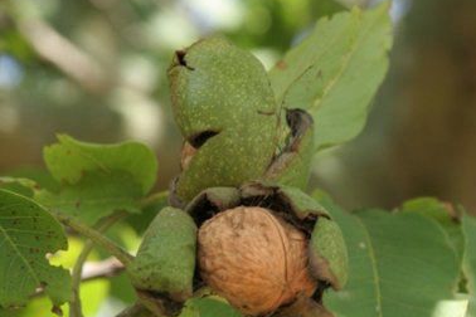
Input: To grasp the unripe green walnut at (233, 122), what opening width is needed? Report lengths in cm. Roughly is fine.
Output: Something like 4 centimetres.
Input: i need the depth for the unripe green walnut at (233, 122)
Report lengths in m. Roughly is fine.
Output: Its depth is about 0.50 metres.
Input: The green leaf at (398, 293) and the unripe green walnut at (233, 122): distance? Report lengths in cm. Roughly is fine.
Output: Around 8 centimetres.
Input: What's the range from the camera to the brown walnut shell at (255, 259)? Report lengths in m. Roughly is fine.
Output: Close to 0.47 metres.
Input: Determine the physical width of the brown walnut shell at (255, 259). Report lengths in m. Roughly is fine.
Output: Close to 0.04 metres.
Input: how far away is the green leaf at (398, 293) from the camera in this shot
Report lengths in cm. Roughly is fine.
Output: About 54 centimetres from the camera.
